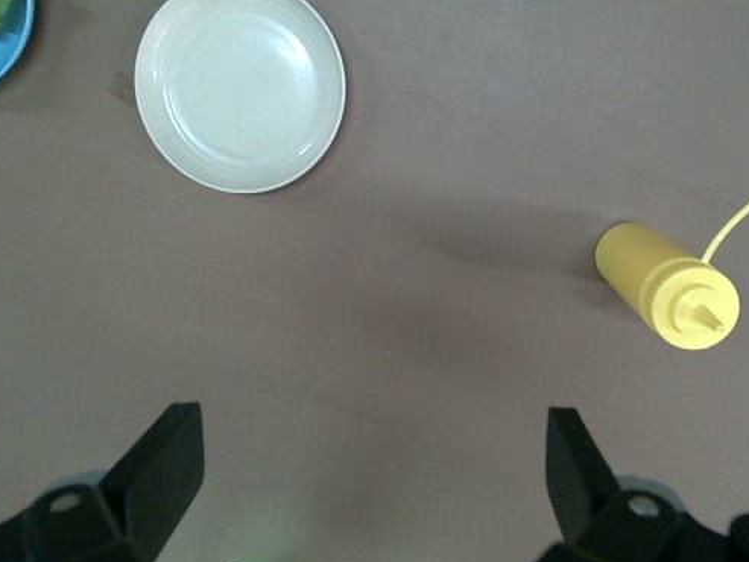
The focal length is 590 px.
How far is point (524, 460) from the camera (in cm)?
61.5
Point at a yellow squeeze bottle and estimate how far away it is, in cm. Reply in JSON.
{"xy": [682, 296], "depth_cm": 40.3}
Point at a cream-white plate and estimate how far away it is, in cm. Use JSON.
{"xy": [240, 87], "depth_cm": 56.1}
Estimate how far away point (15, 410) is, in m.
0.636
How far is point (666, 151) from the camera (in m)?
0.555
